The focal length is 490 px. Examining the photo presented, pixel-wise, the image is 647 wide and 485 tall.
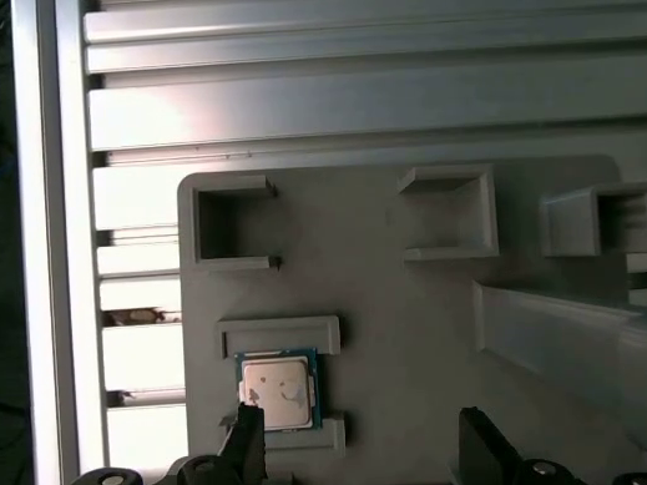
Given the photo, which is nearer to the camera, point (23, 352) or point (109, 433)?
point (109, 433)

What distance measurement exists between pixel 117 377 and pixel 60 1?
0.193 meters

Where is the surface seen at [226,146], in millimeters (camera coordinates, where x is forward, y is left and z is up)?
(249, 49, 49)

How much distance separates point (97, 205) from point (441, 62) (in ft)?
0.618

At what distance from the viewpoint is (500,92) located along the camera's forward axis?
0.813 ft

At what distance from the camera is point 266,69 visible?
24.9 cm

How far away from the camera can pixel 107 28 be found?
248mm

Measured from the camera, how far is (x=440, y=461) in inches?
9.40

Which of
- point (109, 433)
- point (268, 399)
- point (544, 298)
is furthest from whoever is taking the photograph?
point (109, 433)

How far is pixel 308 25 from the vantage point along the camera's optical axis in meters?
0.249

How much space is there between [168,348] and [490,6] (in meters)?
0.238

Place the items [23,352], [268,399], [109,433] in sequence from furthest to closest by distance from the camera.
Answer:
[23,352], [109,433], [268,399]

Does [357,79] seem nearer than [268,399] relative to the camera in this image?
No

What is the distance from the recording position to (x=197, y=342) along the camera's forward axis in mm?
239

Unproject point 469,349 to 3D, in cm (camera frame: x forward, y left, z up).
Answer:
(23.9, -7.1, -5.2)

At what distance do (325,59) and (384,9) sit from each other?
1.57 inches

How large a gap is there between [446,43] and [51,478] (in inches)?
11.55

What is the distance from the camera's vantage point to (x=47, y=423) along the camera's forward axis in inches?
9.56

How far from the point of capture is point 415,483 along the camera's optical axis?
0.783 feet

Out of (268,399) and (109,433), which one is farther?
(109,433)

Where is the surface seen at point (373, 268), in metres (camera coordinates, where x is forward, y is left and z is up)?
(0.239, -0.024, -0.013)

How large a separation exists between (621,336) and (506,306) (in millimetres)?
89

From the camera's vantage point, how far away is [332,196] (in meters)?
0.240
